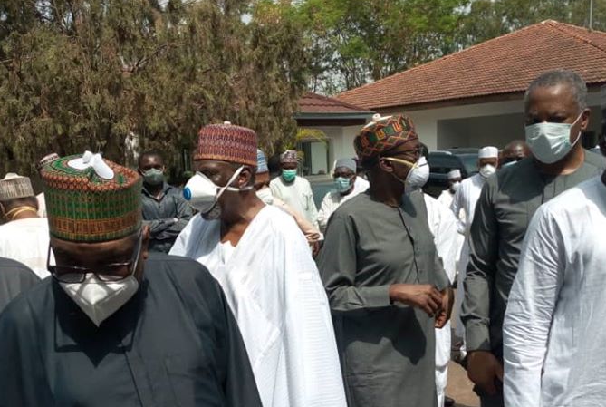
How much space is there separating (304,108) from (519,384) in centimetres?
1638

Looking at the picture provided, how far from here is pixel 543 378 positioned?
219cm

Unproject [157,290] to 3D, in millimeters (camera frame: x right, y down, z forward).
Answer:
(-360, 215, 1577)

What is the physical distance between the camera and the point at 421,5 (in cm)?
3292

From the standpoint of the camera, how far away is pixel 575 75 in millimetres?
2710

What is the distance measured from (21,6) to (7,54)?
61cm

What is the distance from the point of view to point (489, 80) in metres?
20.0

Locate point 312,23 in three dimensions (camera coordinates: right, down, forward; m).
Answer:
(0.48, -8.79, 31.73)

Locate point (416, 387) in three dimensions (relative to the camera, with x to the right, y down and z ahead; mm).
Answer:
(524, 851, 2946)

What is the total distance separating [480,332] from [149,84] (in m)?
6.41

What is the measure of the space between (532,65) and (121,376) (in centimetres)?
2044

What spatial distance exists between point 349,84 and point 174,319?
34.6 meters

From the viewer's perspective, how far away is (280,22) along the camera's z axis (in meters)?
9.41

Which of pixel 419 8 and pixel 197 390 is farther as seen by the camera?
pixel 419 8

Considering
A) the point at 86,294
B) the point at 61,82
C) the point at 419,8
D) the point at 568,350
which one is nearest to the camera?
the point at 86,294

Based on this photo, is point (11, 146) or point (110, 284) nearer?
point (110, 284)

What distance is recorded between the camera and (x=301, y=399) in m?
2.33

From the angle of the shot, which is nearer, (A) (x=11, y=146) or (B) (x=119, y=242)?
(B) (x=119, y=242)

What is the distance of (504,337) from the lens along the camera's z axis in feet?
7.39

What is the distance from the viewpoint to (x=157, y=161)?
21.0 feet

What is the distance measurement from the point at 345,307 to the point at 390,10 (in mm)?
31664

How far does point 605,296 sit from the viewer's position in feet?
6.88

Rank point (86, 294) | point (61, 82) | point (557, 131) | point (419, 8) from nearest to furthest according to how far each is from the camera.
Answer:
point (86, 294) < point (557, 131) < point (61, 82) < point (419, 8)
